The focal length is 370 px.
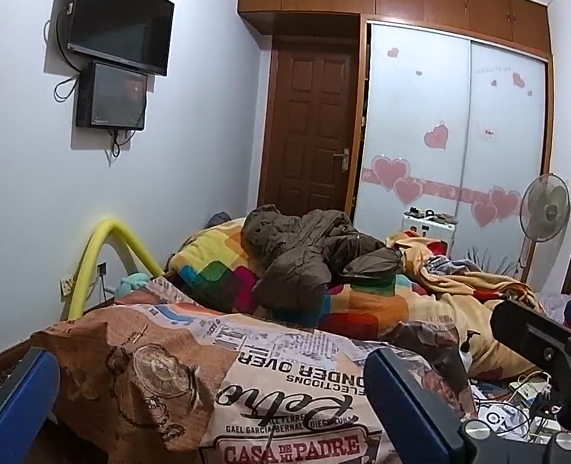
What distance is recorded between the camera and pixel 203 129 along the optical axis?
95.50 inches

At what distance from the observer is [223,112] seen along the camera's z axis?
2.702 meters

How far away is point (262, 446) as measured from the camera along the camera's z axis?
0.591m

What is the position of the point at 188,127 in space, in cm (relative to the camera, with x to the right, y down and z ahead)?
(-60.5, -67.5, 222.7)

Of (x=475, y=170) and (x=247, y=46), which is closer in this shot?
(x=475, y=170)

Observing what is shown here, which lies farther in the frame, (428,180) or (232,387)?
(428,180)

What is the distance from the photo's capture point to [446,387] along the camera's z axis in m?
0.833

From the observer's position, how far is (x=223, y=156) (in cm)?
282.4

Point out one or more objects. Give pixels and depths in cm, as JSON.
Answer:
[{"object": "bed", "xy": [271, 400], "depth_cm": 65.3}]

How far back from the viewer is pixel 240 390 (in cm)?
66.9

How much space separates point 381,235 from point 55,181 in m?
2.166

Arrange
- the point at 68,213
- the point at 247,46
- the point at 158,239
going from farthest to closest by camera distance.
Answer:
the point at 247,46 > the point at 158,239 > the point at 68,213

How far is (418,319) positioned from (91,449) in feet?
3.495

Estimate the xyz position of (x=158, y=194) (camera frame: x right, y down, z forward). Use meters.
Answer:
(-0.728, -0.226, 2.031)

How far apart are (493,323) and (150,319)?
2.654ft

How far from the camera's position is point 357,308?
1.039m

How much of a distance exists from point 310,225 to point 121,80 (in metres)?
1.064

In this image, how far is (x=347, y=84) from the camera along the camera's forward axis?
3111 millimetres
